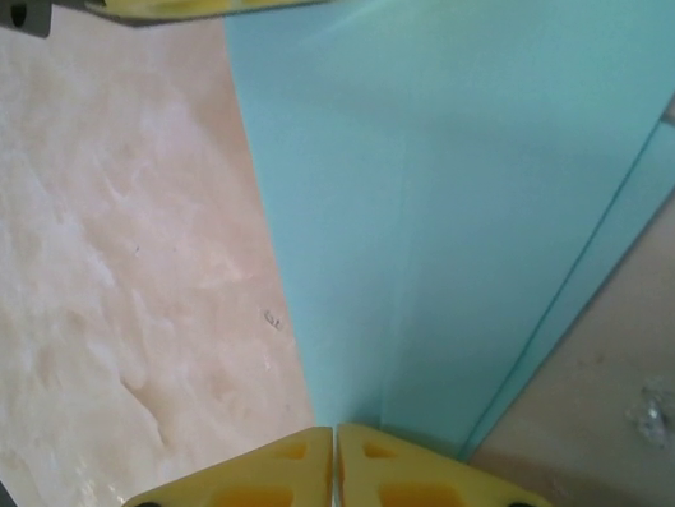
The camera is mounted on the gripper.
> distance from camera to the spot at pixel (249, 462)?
2.9 in
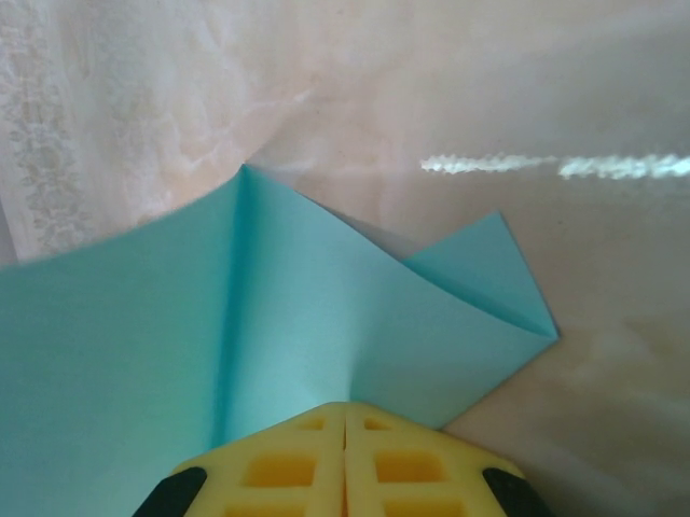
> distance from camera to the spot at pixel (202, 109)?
4.4 in
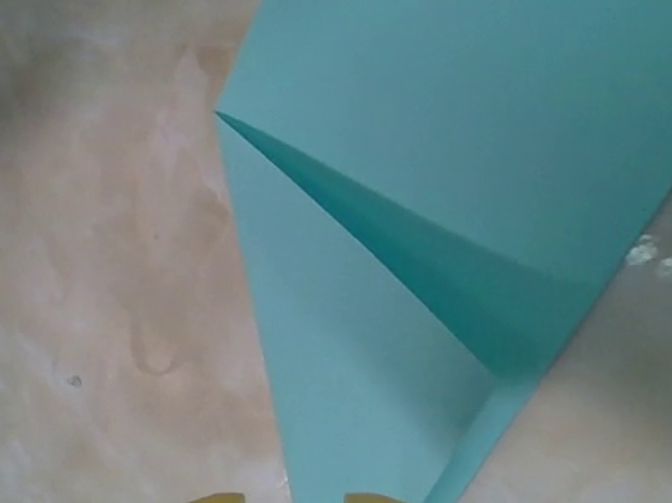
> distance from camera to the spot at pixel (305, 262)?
6.2 in
